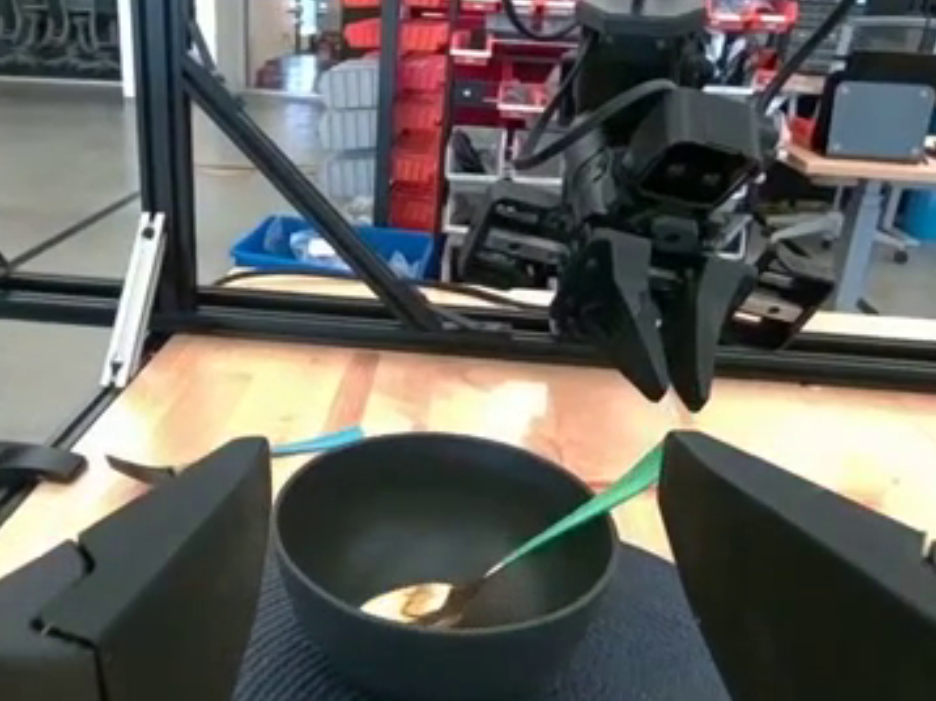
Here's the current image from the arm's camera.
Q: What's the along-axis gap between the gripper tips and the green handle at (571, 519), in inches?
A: 9.0
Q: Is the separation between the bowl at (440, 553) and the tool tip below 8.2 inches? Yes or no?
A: No
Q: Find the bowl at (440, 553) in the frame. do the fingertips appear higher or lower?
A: Higher
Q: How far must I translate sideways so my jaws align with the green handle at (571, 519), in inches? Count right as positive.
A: 3.0
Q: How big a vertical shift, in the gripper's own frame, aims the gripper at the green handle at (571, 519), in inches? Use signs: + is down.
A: 6.3
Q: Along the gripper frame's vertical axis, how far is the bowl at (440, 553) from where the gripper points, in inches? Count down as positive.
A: 8.0
